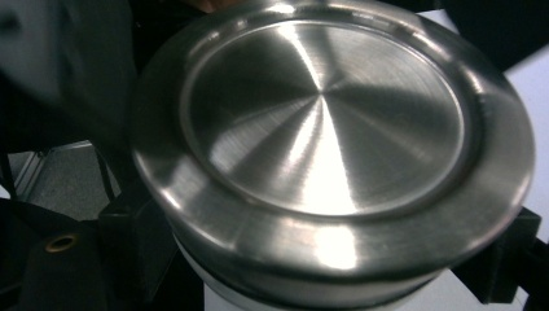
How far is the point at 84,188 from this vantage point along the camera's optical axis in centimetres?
116.4

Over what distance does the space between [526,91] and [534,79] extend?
1.07 inches

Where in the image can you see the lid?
[330, 130]

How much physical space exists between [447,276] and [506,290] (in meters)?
0.136

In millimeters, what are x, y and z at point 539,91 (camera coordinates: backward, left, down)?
(-305, -289, -70)

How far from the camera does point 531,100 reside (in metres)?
0.296

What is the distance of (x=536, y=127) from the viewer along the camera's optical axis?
0.896 feet

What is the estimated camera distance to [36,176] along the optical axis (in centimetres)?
121.8

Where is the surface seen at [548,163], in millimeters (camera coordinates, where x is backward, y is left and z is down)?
(-245, -240, 8)

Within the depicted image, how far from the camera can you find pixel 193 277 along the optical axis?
0.662ft

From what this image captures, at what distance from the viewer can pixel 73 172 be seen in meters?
1.219

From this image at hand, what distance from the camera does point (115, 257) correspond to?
0.073m

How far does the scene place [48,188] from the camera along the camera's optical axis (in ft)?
3.860
